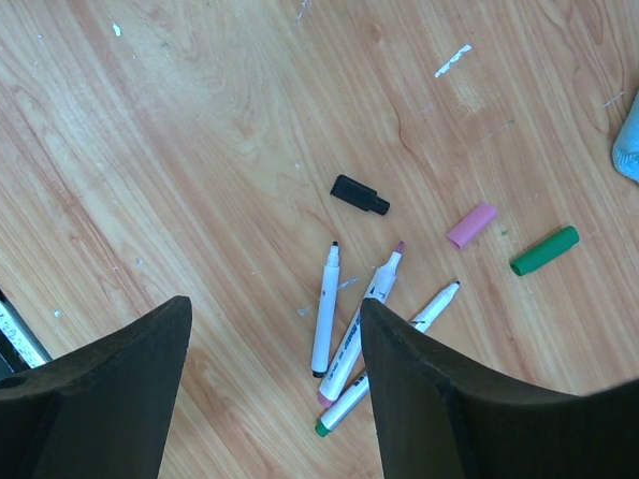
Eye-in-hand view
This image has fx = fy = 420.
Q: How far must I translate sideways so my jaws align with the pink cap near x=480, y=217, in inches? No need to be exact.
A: right 5 in
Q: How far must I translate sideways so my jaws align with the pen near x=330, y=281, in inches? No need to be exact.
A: right 1 in
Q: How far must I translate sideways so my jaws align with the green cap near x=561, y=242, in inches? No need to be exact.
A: right 7 in
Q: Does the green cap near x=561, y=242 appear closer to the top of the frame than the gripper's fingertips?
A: yes
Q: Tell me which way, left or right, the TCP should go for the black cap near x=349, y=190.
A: right
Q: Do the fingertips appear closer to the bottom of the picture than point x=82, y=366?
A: no
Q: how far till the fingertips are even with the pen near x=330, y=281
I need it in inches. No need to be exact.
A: approx. 3 in
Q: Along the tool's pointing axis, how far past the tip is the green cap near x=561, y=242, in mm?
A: approx. 88 mm
